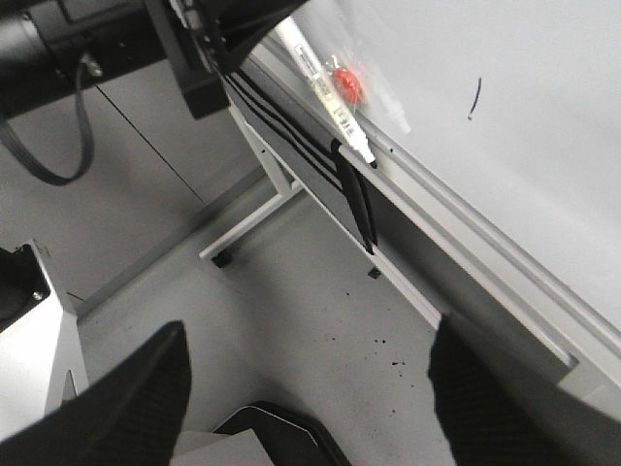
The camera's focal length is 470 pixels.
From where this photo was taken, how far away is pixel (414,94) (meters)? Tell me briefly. The depth of pixel (414,94) is 0.281 meters.
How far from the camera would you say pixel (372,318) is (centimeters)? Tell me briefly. Pixel (372,318) sits 118.1 centimeters from the camera.
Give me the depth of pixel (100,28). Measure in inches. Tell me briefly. The depth of pixel (100,28) is 8.4 inches.
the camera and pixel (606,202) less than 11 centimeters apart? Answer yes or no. No.
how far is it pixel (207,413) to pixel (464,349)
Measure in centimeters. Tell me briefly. The segment joining pixel (207,413) and pixel (464,349) has a length of 120.5 centimeters.
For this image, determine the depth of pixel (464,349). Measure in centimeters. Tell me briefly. Along the camera's viewing axis, pixel (464,349) is 9.3 centimeters out.
